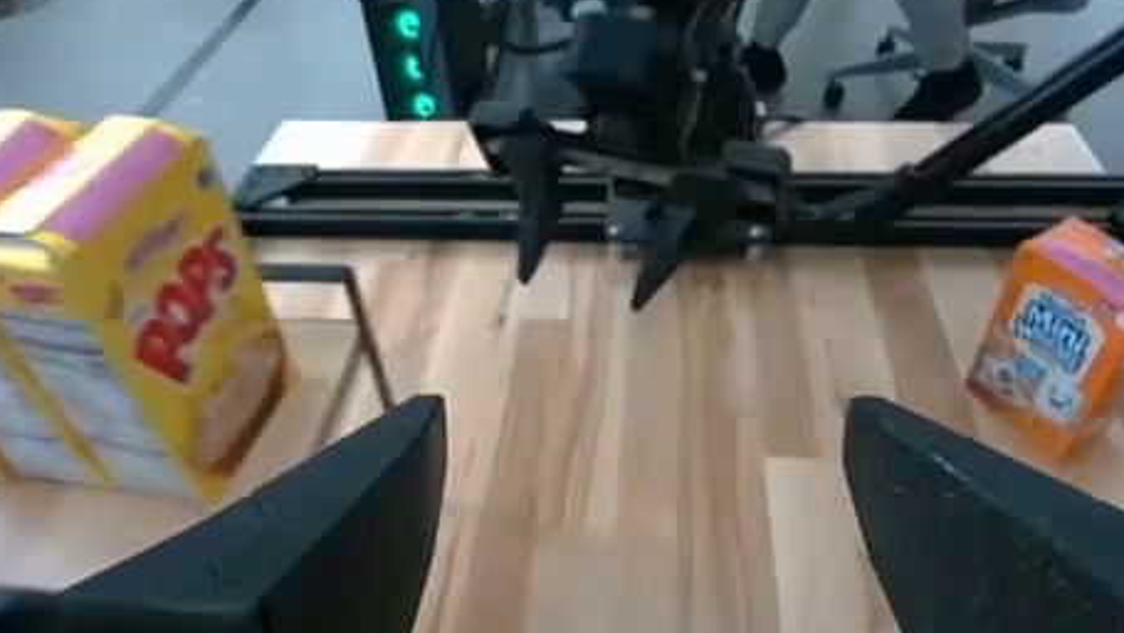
Of the yellow cereal box at (109, 265) and the orange box at (1080, 327), the one with the larger depth is the orange box.
